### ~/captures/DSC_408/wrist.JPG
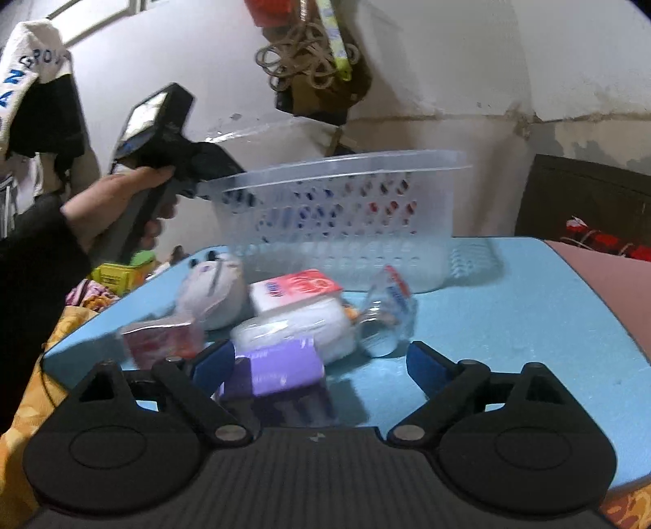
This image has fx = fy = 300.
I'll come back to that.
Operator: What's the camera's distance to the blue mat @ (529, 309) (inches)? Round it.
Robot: ~9 inches
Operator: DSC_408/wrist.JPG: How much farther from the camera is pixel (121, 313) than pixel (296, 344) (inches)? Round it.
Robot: ~7 inches
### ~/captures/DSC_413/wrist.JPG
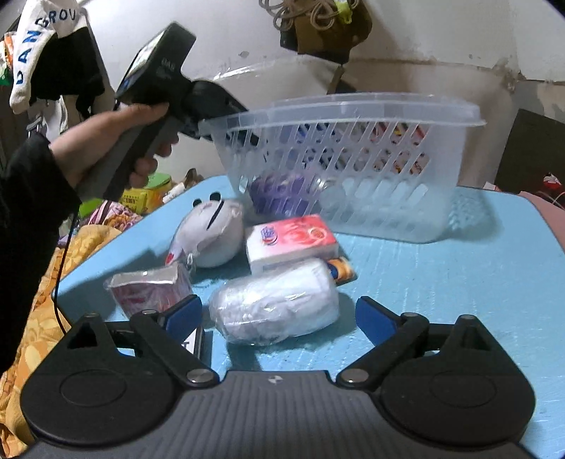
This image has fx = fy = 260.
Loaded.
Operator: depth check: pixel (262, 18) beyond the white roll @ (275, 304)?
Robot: yes
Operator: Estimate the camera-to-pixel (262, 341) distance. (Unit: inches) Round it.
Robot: ~6 inches
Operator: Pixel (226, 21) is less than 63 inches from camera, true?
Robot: yes
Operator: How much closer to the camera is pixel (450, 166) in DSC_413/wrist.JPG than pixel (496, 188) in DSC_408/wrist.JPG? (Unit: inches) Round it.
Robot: 34 inches
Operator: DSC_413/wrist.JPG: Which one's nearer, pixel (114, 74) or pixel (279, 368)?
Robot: pixel (279, 368)
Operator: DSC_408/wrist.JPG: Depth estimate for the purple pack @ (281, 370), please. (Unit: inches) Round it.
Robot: ~5 inches
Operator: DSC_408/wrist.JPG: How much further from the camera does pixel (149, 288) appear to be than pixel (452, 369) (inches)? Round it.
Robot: ~12 inches
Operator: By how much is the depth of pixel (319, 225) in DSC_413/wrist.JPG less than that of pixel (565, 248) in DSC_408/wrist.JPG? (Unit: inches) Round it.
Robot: 16 inches
